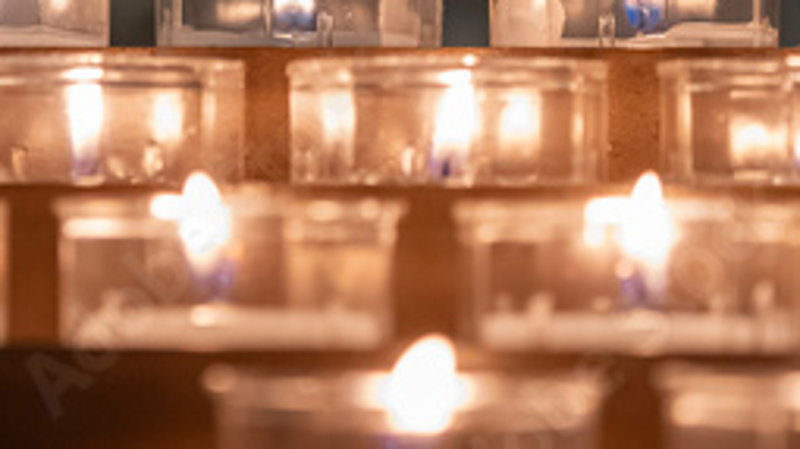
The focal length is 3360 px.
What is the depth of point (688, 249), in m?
0.375
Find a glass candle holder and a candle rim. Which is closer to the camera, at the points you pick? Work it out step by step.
Glass candle holder: at (224, 268), depth ≈ 37.4 cm
Candle rim: at (365, 390), depth ≈ 32.4 cm
Depths: 32.4 < 37.4
Closer to the camera: candle rim
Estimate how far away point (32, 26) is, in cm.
45.5
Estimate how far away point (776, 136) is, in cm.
41.2
